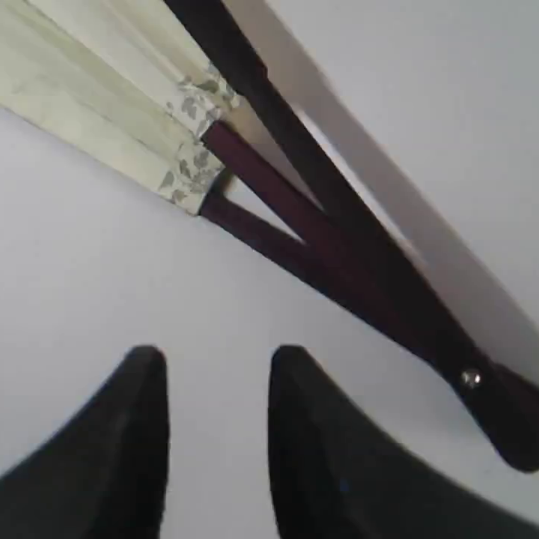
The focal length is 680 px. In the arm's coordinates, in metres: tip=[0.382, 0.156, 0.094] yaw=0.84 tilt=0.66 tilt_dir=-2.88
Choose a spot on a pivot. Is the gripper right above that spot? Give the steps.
Pivot: pixel (470, 378)
Spot straight below the gripper: (386, 333)
Error right in the image ~ 0.028 m
Error up in the image ~ -0.006 m
Image right, in the arm's axes = (cos(yaw), sin(yaw)) = (cos(0.84), sin(0.84)) = (0.667, 0.745)
Image up, in the arm's axes = (-sin(yaw), cos(yaw)) = (-0.745, 0.667)
Move = error right * image right + error up * image up = 0.028 * (0.667, 0.745) + (-0.006) * (-0.745, 0.667) = (0.023, 0.017) m
Goal = tip + move = (0.382, 0.156) + (0.023, 0.017) = (0.405, 0.173) m
Distance to move = sqrt(0.023**2 + 0.017**2) = 0.029 m
Lined up (within 0.02 m)? 0.029 >= 0.02, so no
